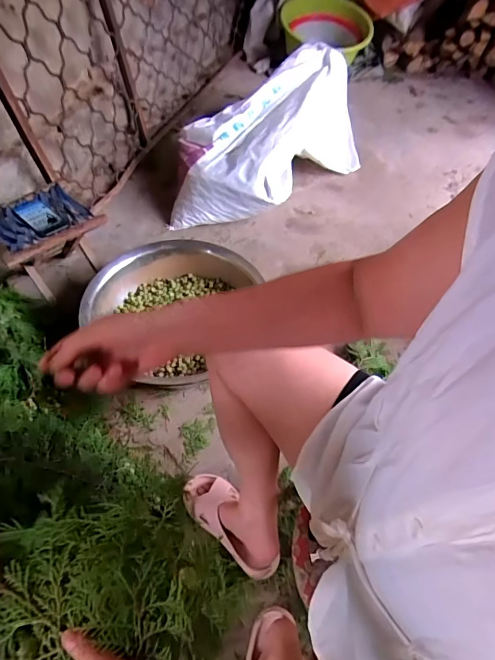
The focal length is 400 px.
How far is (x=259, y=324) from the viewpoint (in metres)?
0.41

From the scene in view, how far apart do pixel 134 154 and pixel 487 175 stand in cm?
148.8

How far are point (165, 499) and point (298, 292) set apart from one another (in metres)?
0.63

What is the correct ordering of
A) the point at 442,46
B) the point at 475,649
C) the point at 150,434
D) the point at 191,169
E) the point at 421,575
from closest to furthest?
the point at 475,649 → the point at 421,575 → the point at 150,434 → the point at 191,169 → the point at 442,46

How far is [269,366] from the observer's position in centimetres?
57.0

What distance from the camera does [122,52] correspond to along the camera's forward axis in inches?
53.25

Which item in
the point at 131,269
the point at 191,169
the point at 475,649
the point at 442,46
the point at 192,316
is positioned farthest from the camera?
the point at 442,46

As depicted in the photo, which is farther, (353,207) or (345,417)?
(353,207)

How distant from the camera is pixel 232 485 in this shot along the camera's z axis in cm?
84.4

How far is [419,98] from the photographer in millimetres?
2011

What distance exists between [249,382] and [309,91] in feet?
3.94

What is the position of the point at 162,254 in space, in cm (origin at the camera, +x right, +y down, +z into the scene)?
(-23.3, -20.7, 110.5)

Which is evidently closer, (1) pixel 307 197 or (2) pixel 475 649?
(2) pixel 475 649

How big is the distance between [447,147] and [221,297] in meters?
1.70

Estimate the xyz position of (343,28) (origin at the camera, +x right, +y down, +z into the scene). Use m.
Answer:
(0.507, -1.599, 2.144)

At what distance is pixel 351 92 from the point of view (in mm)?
2094

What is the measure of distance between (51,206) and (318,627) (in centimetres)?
103.9

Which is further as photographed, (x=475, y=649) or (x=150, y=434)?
(x=150, y=434)

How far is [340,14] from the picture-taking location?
209.5 cm

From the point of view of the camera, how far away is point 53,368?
14.99 inches

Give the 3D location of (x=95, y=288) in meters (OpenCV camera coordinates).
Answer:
(-0.378, -0.104, 1.008)

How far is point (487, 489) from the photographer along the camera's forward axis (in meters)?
0.24

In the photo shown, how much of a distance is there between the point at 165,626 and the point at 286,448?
1.201 feet
